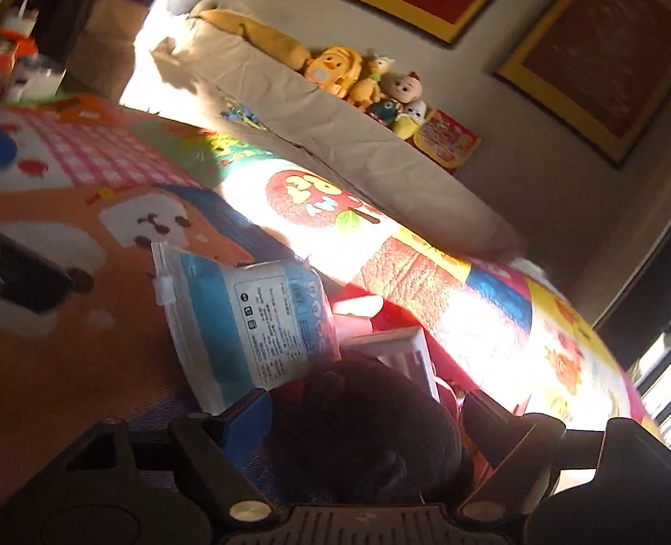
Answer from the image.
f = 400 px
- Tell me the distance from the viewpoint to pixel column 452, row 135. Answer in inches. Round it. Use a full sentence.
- Pixel column 452, row 135 sits 62 in from the camera.
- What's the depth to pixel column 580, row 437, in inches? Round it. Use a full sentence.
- Pixel column 580, row 437 sits 3 in from the camera.
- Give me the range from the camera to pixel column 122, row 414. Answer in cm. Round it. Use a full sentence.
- Pixel column 122, row 414 is at a depth of 15 cm.
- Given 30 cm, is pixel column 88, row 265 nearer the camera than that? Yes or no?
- Yes
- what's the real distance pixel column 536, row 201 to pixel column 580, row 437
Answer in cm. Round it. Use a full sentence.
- The distance separating pixel column 536, row 201 and pixel column 580, row 437 is roughly 160 cm.
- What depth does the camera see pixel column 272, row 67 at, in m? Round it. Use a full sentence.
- The range from the camera to pixel column 272, row 67 is 1.71 m.
